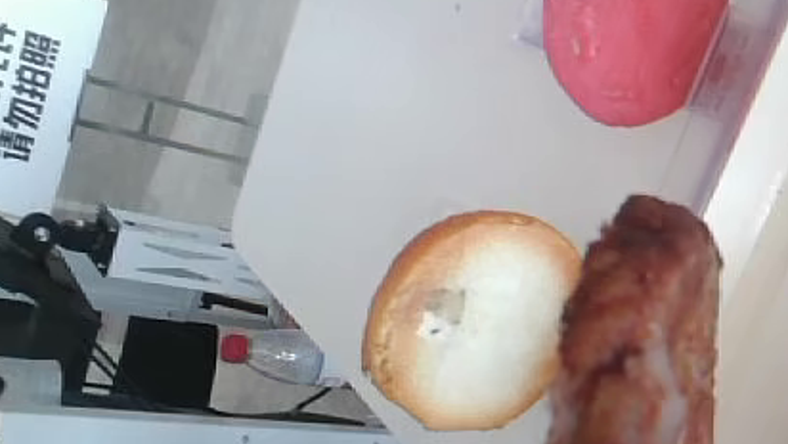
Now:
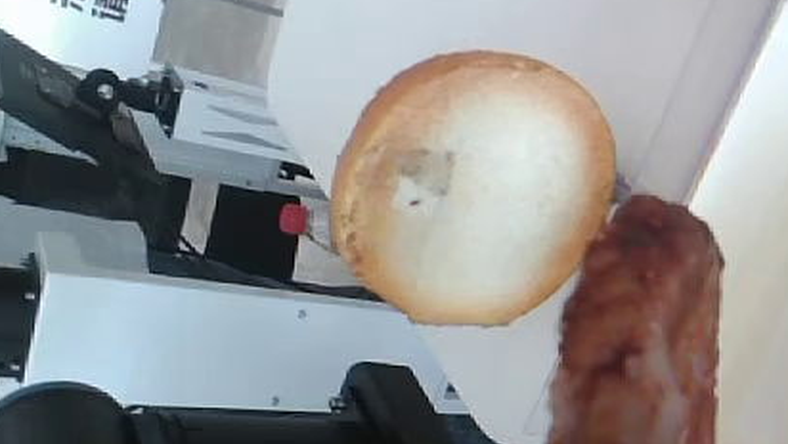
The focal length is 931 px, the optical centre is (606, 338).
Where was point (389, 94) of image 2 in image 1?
[417, 247]
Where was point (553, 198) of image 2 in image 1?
[539, 322]
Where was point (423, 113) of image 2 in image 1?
[443, 261]
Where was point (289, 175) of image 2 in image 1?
[206, 304]
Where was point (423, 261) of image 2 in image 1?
[439, 377]
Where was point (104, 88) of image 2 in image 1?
[40, 232]
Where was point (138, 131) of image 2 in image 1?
[70, 270]
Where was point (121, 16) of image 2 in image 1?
[26, 155]
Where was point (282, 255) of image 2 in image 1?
[196, 385]
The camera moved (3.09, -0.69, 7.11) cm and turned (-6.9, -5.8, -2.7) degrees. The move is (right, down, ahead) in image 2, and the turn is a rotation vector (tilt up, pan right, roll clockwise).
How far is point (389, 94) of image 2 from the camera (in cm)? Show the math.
Same point in image 1: (417, 247)
Lens distortion: small
Without the rotation = (417, 247) rotated by (6.9, 5.8, 2.7) degrees = (518, 127)
Shift in x = 518 - 389 = 129 px
Pixels from centre = 518 - 606 = -88 px
Depth = (focal length * move right - pixels from centre * move ahead) / shift = (931 * 3.09 - (-88) * 7.11) / 129 = (2876.79 - (-625.68)) / 129 = 3502.47 / 129 = 27.2 cm
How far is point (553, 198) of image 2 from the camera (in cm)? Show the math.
Same point in image 1: (539, 322)
Lens distortion: small
Without the rotation = (539, 322) rotated by (6.9, 5.8, 2.7) degrees = (637, 208)
Shift in x = 637 - 553 = 84 px
Pixels from centre = 637 - 606 = 31 px
Depth = (focal length * move right - pixels from centre * move ahead) / shift = (931 * 3.09 - 31 * 7.11) / 84 = (2876.79 - 220.41) / 84 = 2656.38 / 84 = 31.6 cm
